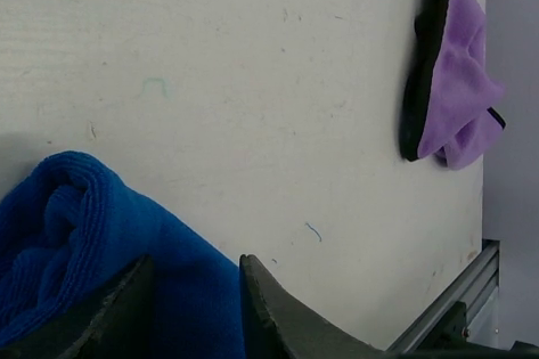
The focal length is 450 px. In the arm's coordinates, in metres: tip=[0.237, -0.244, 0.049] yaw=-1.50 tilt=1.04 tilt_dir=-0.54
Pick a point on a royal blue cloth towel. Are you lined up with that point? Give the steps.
Royal blue cloth towel: at (65, 226)
Spot straight below the gripper: (174, 257)
Error right in the picture ≈ -0.034 m
Error up in the picture ≈ 0.013 m
Picture right, in the arm's axes = (cos(yaw), sin(yaw)) = (cos(-1.50), sin(-1.50)) = (0.071, -0.997)
Picture up, in the arm's axes = (-sin(yaw), cos(yaw)) = (0.997, 0.071)
Move = error right × picture right + error up × picture up = -0.034 × (0.071, -0.997) + 0.013 × (0.997, 0.071) = (0.011, 0.035) m
Target = tip + move = (0.237, -0.244) + (0.011, 0.035) = (0.248, -0.209) m
Distance to move = √(0.011² + 0.035²) = 0.037 m
Lined up (within 0.02 m)? 0.037 ≥ 0.02, so no
